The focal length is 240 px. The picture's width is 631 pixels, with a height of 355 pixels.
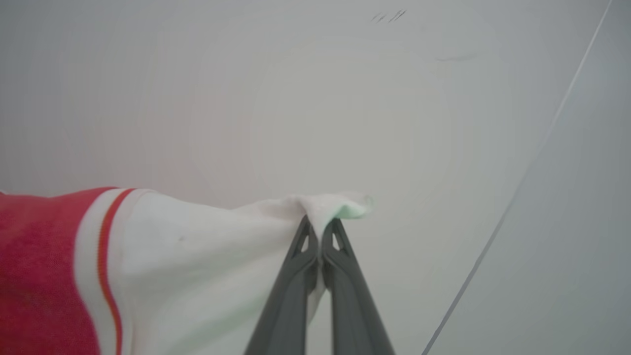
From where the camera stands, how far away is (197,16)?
1.194ft

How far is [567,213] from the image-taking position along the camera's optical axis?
36.8cm

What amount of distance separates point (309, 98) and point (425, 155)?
17.0 cm

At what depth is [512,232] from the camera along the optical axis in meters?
0.351

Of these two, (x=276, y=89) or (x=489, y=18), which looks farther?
(x=489, y=18)

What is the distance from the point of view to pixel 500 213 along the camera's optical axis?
344 millimetres

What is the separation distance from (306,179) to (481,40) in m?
0.331

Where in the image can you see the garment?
(197,256)

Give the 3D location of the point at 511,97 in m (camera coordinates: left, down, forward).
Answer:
(-0.279, -0.113, 0.343)

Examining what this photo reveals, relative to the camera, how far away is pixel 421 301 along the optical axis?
33.2 centimetres

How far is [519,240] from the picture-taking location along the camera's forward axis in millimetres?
355

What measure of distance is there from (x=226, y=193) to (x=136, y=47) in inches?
10.37

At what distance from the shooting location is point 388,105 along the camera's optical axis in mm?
313

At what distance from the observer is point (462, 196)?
0.331 m

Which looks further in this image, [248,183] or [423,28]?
[423,28]

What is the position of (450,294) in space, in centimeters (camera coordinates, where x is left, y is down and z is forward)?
(-19.1, 16.6, 34.3)

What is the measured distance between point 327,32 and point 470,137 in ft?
0.791

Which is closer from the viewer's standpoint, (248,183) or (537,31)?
(248,183)
